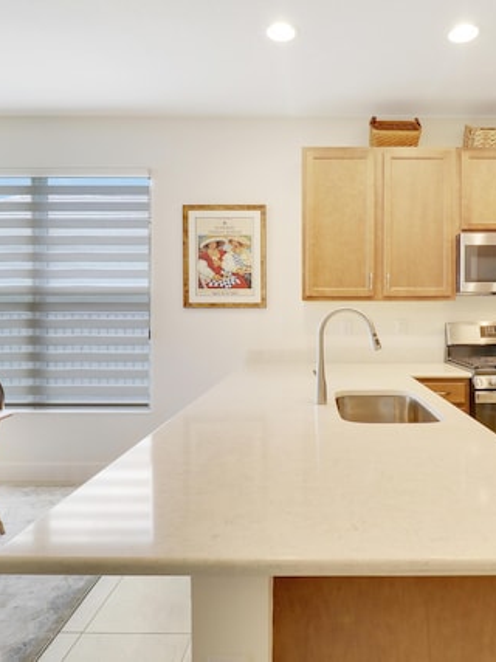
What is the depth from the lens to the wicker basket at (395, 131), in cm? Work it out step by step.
Opposite edges: (369, 131), (421, 131)
Actual size across the view: about 34.1 cm
Size in pixels = 421 - 369 = 52 px
Focal length: about 540 px
Depth = focal length * actual size / size in pixels = 540 * 34.1 / 52 = 354.1 cm
